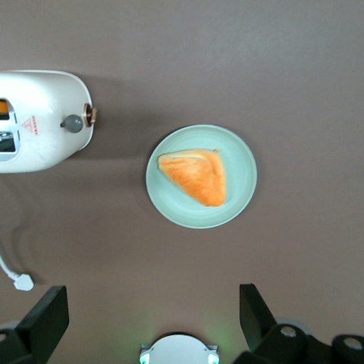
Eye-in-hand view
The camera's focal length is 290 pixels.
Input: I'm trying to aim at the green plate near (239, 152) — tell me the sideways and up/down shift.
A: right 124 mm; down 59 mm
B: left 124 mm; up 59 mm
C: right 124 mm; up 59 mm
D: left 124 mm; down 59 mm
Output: C: right 124 mm; up 59 mm
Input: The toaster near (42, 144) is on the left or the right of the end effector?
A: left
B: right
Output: A: left
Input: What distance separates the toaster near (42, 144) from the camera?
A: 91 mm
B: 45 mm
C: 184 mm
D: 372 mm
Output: D: 372 mm
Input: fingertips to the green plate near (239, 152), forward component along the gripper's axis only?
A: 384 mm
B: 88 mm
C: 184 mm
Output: A: 384 mm
